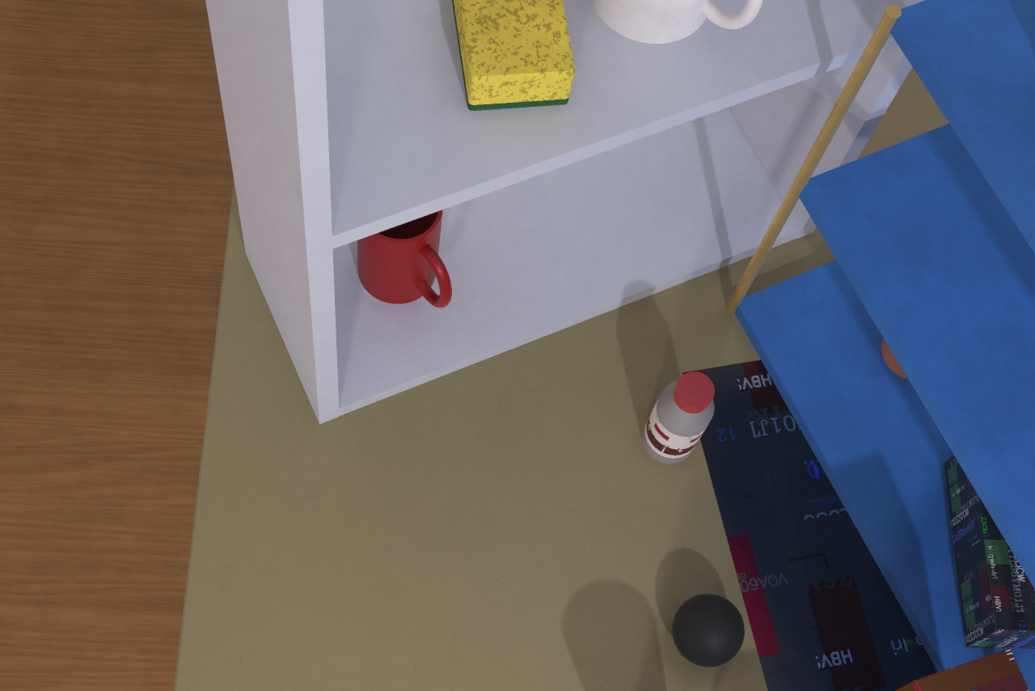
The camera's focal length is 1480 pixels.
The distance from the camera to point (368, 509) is 47in.
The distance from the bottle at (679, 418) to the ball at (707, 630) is 6in.
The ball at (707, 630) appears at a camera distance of 45in.
